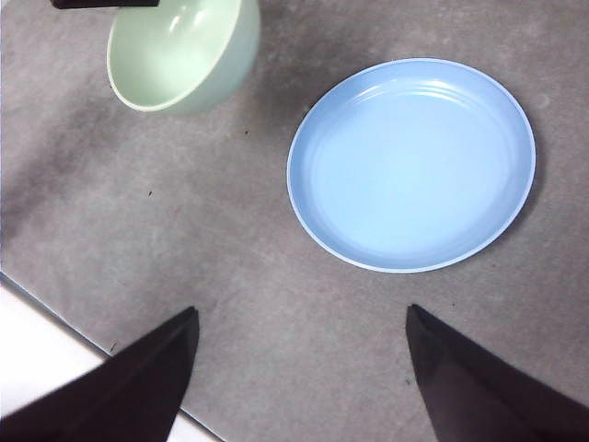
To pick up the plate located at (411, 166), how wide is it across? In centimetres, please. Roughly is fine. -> Around 20 cm.
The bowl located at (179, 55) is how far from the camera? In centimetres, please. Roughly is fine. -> Around 36 cm.
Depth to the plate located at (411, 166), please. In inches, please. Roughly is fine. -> Around 14 in.
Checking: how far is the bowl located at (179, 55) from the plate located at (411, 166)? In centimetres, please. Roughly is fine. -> Around 22 cm.
